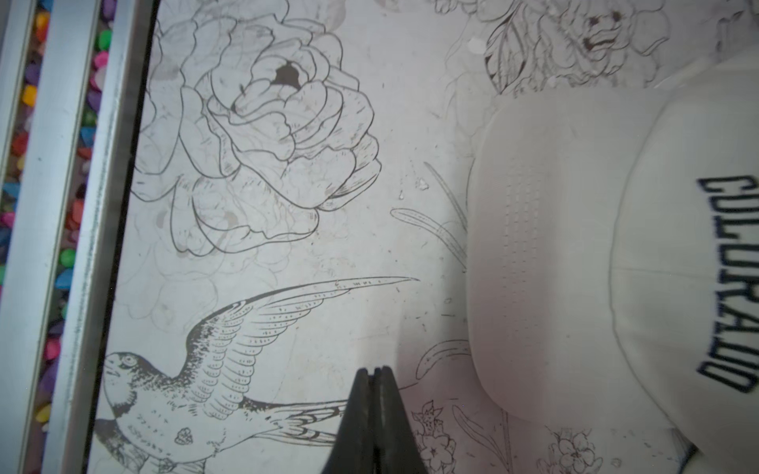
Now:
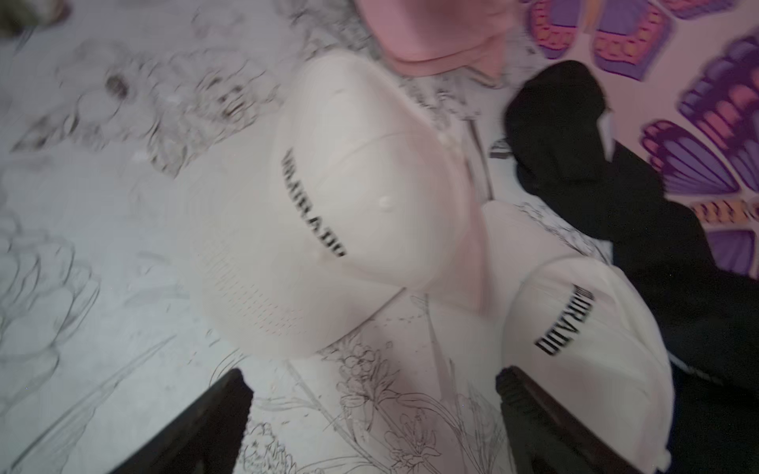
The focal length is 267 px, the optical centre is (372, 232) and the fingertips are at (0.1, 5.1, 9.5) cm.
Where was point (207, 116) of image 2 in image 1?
[566, 35]
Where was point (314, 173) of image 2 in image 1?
out of view
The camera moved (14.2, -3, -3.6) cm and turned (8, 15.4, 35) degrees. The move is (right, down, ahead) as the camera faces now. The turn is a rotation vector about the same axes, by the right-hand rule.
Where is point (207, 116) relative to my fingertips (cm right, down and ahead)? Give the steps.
Same point in image 1: (566, 35)
Lens distortion: small
With the camera's turn undone = (566, 35) rotated by (-8, -15.4, -35) degrees = (357, 57)
Parallax in x = 357 - 207 = 150 px
Pixels from centre = 357 - 372 = -15 px
Depth = (focal length * move right - pixels from centre * move ahead) / parallax = (267 * 14.2 - (-15) * (-3.6)) / 150 = (3791.4 - 54) / 150 = 3737.4 / 150 = 24.9 cm
Right of the camera: about -15.4 cm
Down from the camera: about -10.1 cm
Offset = (right, down, depth) - fingertips = (-15.4, -10.1, 24.9) - (0.1, 5.1, 9.5) = (-15.5, -15.2, 15.4) cm
Between the fingers? no
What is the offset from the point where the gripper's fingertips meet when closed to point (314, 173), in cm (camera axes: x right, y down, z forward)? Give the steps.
Same point in image 1: out of view, so can't triangulate
Estimated depth: about 15.6 cm
Right of the camera: about -3.4 cm
Down from the camera: about -3.2 cm
Offset = (right, down, depth) - fingertips = (-3.4, -3.2, 15.6) - (0.1, 5.1, 9.5) = (-3.5, -8.3, 6.1) cm
Between the fingers? no
